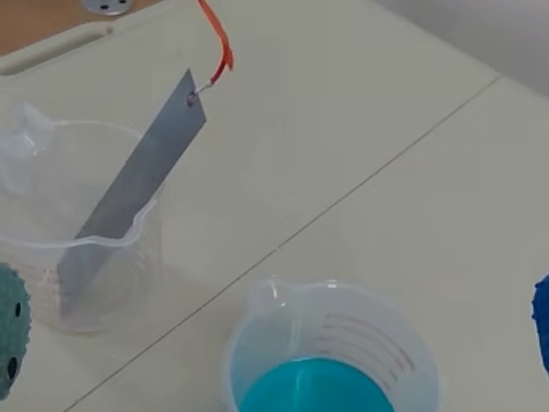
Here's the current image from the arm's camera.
The spot at (389, 307) appears at a camera distance of 10.9 inches.
The difference in camera distance, the spot at (166, 215) minus the spot at (101, 295), is 3.8 inches.
Of the spot at (23, 388) and the spot at (347, 275), the shallower in depth is the spot at (23, 388).
Relative to the camera, the spot at (255, 404) sits at a depth of 12.0 inches.
Seen from the camera, the spot at (510, 347) lies at a depth of 14.3 inches.
The vector from the spot at (347, 275) to the spot at (255, 404) has a length of 4.7 inches.
